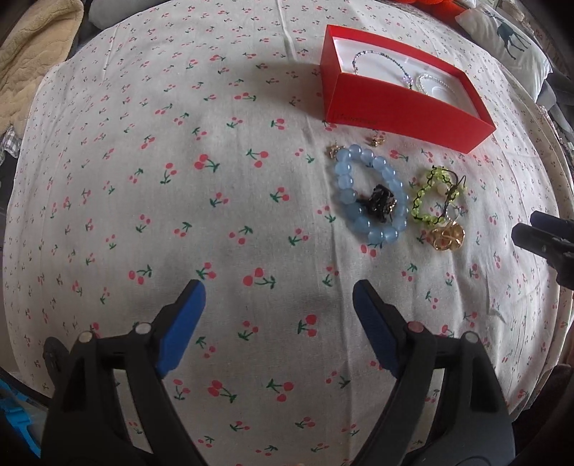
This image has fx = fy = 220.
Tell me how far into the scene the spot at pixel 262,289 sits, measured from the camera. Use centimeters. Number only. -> 12.6
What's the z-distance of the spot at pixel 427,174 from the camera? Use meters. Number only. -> 0.156
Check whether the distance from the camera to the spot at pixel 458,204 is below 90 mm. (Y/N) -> N
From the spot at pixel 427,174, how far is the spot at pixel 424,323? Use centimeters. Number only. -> 12.2
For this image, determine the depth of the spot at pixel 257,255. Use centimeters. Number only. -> 13.2
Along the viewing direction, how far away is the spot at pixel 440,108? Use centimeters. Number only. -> 12.7
